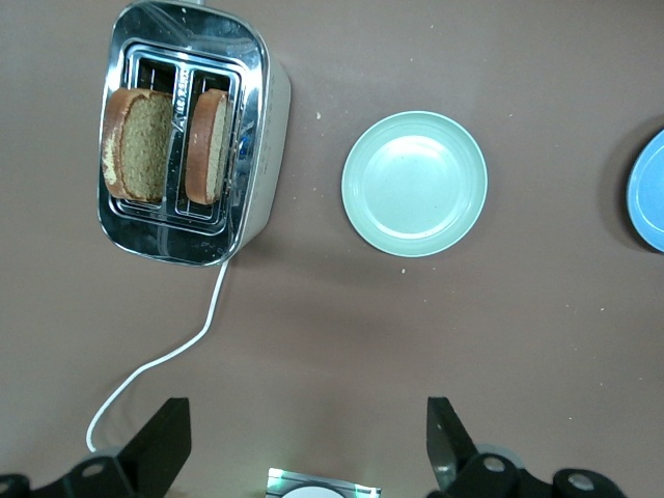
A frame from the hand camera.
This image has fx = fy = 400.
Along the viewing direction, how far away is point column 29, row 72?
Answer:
Around 0.547 m.
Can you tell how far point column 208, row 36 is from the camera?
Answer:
0.365 m or so.
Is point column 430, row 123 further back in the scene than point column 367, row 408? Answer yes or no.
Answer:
No.
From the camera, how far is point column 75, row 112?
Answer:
Its depth is about 0.558 m.
